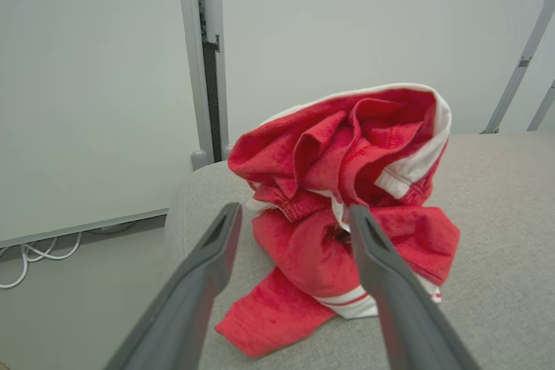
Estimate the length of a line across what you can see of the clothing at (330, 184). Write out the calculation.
Actual span ≈ 16.3 cm
Endpoints: (325, 98), (340, 316)
Apparent span = √((340 - 325)² + (316 - 98)²) = 219 px
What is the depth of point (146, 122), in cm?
59.9
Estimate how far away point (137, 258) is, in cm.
69.6
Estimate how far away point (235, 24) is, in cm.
56.0
